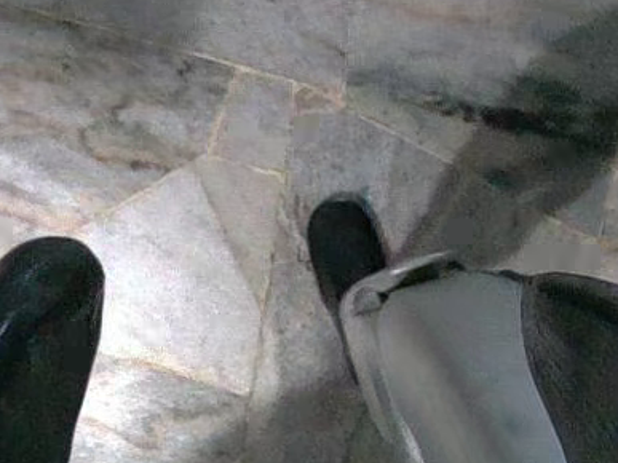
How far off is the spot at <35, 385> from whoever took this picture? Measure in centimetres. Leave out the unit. 7.1
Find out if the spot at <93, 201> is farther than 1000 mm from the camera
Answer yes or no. No.
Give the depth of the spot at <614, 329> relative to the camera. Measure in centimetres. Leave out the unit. 7.9
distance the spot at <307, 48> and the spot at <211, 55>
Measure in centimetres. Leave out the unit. 9.2
